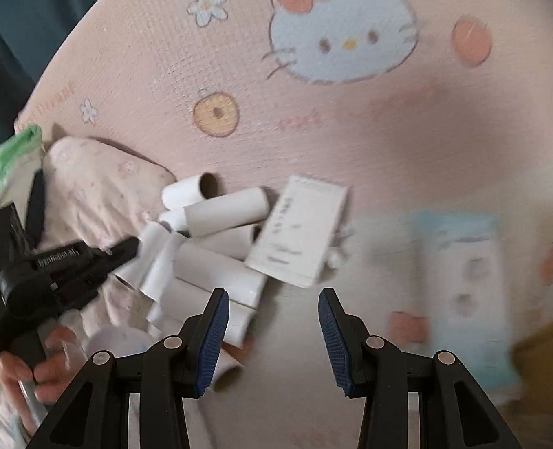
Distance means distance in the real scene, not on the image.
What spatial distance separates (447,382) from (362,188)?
11.07 inches

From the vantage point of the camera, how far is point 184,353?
7.2cm

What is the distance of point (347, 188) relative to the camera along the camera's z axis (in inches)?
12.33

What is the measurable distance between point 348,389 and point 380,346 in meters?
0.018

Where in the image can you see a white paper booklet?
(299, 231)

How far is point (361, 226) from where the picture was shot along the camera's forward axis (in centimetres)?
30.6

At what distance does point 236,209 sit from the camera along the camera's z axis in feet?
1.115

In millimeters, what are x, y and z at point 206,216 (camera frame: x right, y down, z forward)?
(-97, -11, 338)

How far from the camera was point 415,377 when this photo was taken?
6.1 centimetres

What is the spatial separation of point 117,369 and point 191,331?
33mm

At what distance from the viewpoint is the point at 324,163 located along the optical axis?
1.042 feet

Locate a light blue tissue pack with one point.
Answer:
[462,279]

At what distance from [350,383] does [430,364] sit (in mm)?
31

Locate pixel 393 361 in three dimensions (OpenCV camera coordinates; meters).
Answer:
(0.038, 0.044, 0.066)

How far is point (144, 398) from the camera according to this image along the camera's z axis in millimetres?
49

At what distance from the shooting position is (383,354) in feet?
0.228
